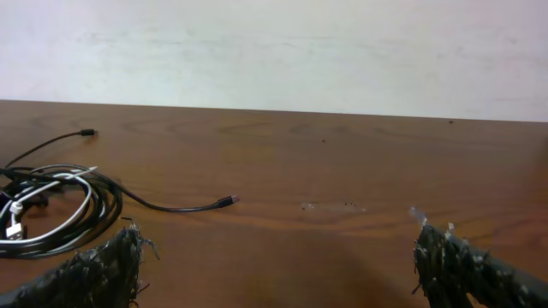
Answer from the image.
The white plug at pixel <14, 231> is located 34.6 cm from the end effector's fingertips.
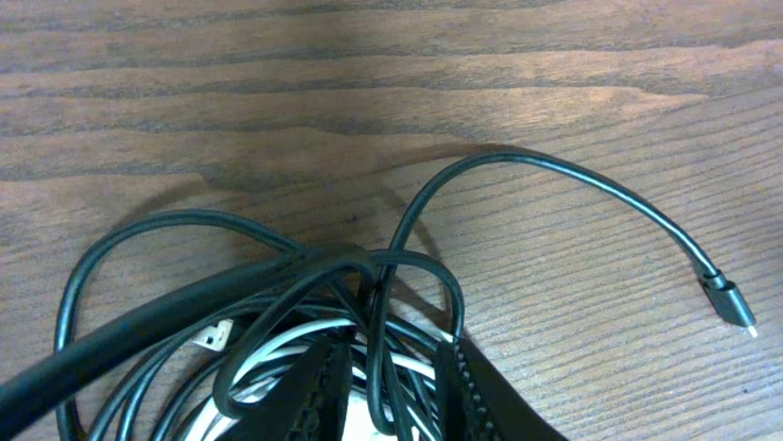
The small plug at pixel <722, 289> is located 16.2 cm from the end effector's fingertips.
